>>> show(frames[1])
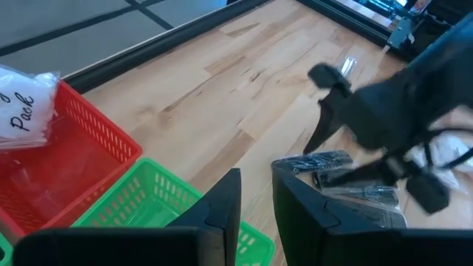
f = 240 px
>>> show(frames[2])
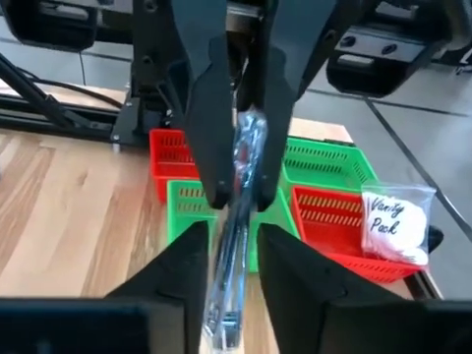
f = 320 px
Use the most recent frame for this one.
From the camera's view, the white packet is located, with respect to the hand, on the right.
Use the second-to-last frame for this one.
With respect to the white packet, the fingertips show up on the right side of the frame.
